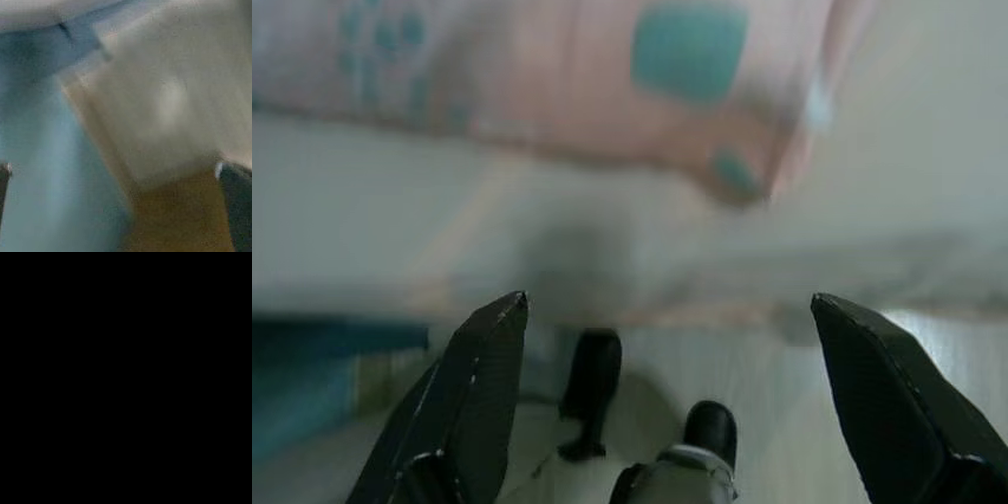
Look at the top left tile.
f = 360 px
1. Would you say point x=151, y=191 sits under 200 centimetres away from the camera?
Yep
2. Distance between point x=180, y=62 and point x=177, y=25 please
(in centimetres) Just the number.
6.6
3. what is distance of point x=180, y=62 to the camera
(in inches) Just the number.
26.5
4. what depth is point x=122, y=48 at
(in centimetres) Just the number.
68.8
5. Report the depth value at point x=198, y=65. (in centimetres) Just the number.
67.3
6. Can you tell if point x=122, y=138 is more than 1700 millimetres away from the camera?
Nope
